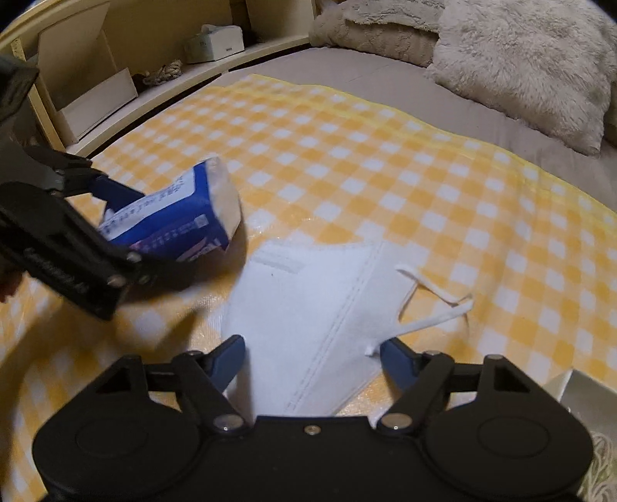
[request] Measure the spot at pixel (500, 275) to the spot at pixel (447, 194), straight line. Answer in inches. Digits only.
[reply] 3.5
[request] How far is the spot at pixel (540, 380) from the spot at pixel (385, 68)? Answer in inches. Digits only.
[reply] 23.0
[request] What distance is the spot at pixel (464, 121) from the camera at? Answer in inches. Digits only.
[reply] 12.7
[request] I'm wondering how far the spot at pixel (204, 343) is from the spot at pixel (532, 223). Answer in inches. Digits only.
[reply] 11.1
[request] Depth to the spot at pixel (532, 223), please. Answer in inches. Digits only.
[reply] 8.0
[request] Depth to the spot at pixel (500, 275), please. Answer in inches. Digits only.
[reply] 7.0
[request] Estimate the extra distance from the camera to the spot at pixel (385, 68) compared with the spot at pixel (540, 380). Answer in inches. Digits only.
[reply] 13.3
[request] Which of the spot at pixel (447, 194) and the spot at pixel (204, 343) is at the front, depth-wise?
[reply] spot at pixel (204, 343)
